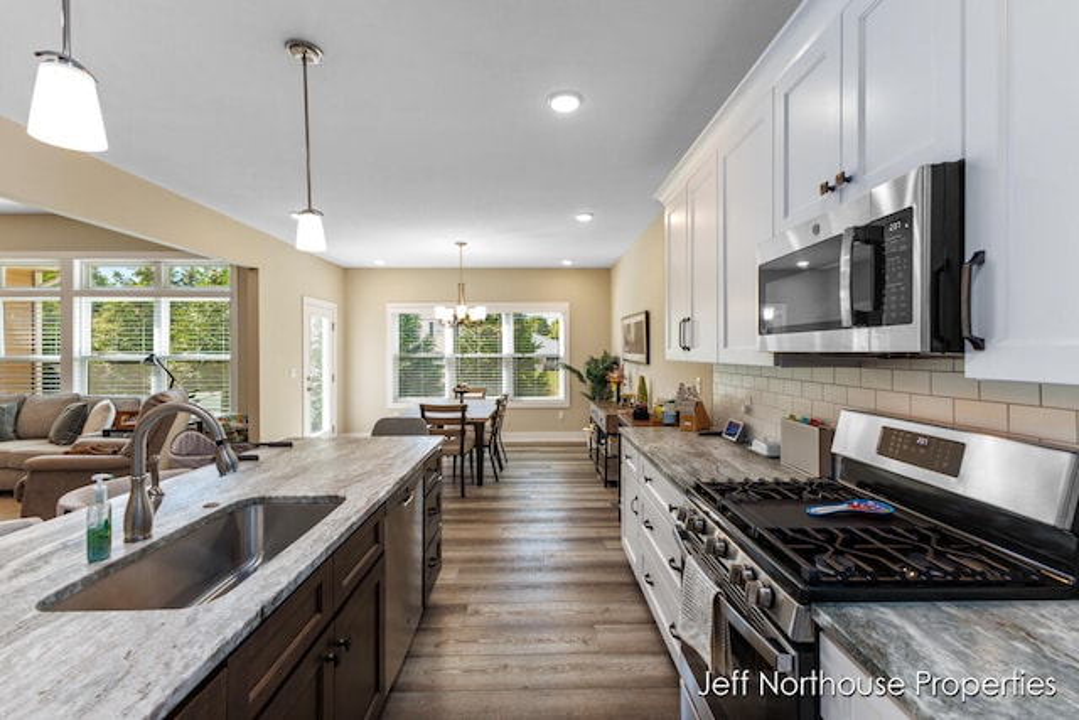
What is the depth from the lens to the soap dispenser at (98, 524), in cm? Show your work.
Opposite edges: (98, 474), (98, 563)
True span across the line of sight ≈ 20.4 cm
Apparent span = 563 - 474 = 89 px
Focal length ≈ 490 px
Depth = focal length · true span / apparent span = 490 · 20.4 / 89 = 112.3 cm
